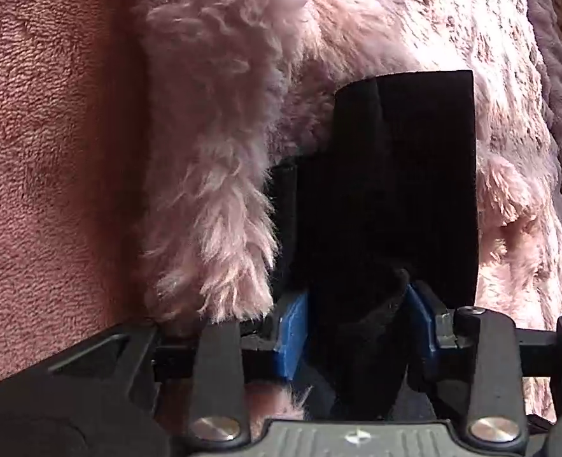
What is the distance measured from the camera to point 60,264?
0.112 metres

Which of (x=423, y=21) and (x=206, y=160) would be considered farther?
(x=423, y=21)

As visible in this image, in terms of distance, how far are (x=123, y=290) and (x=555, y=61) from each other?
107.0 cm

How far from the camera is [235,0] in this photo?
0.378 ft

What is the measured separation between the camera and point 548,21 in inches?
35.26

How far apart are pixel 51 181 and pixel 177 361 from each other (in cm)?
5.5

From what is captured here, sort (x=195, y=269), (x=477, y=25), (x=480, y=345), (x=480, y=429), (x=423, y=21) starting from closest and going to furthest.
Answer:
(x=480, y=429) < (x=480, y=345) < (x=195, y=269) < (x=423, y=21) < (x=477, y=25)

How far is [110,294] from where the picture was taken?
0.401 ft

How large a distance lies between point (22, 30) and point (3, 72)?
12mm

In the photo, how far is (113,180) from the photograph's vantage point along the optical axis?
12.4 centimetres

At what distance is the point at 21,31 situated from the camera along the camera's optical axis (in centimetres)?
10.2

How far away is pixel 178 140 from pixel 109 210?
1.08 inches

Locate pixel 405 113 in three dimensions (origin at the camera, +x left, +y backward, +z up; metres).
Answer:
(-0.041, -0.152, 0.038)

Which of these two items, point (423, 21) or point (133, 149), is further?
point (423, 21)

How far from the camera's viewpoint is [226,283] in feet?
0.365

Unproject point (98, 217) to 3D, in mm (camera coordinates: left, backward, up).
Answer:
(49, -121, 2)

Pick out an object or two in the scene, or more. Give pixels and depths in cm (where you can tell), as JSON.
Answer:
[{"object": "pink towel-like sheet", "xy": [5, 71], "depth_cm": 10.0}, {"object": "black pants", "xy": [407, 166]}]

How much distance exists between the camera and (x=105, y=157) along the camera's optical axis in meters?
0.122
